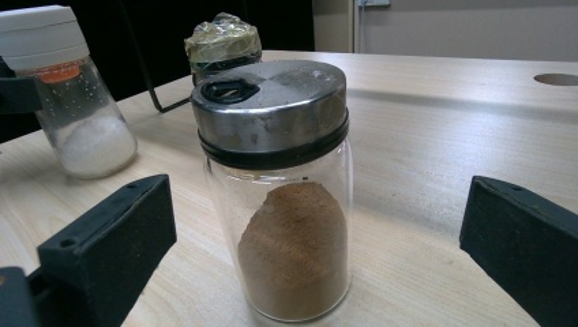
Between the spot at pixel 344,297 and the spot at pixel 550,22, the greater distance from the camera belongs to the spot at pixel 550,22.
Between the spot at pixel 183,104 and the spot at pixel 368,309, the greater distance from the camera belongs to the spot at pixel 183,104.
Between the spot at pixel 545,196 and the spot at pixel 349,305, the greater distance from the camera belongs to the spot at pixel 545,196.
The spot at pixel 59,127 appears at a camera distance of twenty-four centimetres.
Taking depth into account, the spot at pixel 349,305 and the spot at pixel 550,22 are one hundred sixty centimetres apart.
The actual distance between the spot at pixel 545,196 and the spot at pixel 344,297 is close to fifteen centimetres.
